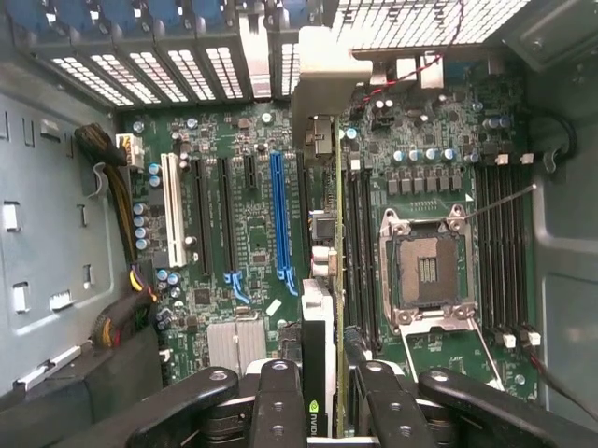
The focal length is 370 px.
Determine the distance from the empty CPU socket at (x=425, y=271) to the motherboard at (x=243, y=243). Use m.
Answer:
0.149 m
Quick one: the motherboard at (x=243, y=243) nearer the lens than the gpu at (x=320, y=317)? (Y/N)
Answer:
N
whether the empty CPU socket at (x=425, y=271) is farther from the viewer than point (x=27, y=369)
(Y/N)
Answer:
Y
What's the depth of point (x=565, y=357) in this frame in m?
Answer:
0.278 m
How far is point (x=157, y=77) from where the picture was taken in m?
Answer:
0.225 m
